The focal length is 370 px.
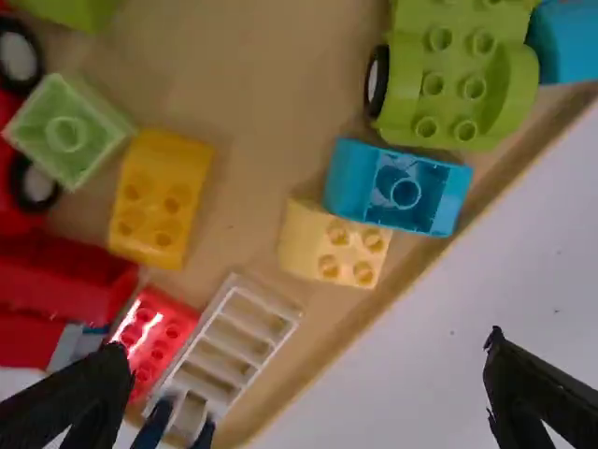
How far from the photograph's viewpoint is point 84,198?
17.0cm

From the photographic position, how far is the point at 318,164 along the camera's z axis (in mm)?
169

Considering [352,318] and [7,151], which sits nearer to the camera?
[7,151]

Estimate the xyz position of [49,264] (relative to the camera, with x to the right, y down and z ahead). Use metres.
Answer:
(-0.110, 0.015, 0.155)

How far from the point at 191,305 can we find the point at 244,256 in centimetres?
4.0

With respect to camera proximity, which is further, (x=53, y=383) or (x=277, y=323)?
(x=277, y=323)

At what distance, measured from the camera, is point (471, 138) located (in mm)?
146

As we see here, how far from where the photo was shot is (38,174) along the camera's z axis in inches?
5.96

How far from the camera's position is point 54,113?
13.7 centimetres

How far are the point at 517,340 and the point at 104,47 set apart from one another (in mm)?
256

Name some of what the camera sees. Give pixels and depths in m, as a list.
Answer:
- blue block (396, 186): 0.155 m
- pale yellow block (338, 245): 0.162 m

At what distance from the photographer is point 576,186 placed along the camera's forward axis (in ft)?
0.591

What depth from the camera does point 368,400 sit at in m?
0.219

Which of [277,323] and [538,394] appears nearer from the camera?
[538,394]

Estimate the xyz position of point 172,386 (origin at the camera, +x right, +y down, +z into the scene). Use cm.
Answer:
(-7.0, 8.2, 18.8)

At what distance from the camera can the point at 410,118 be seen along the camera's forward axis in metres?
0.138

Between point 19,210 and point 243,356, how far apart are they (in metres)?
0.118

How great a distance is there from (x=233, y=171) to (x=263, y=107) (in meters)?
0.032
